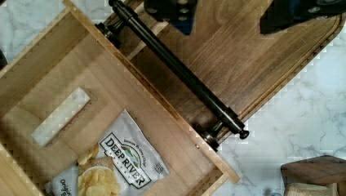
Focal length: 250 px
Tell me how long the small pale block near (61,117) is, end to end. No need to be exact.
11 cm
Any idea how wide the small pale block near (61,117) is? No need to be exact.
3 cm
